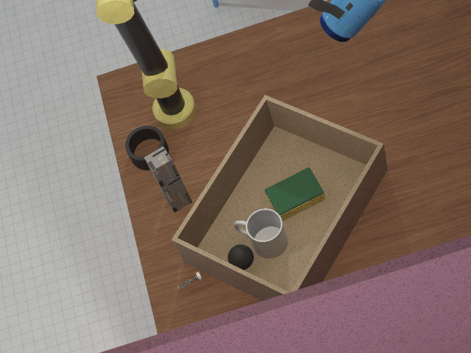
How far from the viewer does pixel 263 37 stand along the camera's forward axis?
2.756 meters

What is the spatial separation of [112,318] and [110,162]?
20.93 inches

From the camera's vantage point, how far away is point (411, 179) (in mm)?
2497

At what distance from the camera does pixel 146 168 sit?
8.619 feet

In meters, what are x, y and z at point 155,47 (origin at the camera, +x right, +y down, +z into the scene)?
(-0.174, -0.281, 2.448)

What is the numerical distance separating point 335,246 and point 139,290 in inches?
42.41

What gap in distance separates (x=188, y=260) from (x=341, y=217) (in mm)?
360

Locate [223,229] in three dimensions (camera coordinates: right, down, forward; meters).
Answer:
(-0.027, 0.120, 2.522)

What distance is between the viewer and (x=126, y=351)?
1784 mm

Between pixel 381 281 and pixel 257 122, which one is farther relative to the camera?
pixel 257 122

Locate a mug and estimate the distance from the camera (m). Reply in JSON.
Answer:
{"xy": [265, 233], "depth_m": 2.493}

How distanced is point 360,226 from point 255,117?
0.337 m

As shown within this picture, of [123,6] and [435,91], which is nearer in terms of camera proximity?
[123,6]

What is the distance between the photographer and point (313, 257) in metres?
2.320

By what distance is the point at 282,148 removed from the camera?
259.2 centimetres

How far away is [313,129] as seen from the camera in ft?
8.271

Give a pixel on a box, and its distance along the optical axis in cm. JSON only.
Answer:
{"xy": [168, 179], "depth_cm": 244.9}

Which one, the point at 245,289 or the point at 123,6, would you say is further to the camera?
the point at 245,289

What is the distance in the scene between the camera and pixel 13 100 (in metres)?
3.762
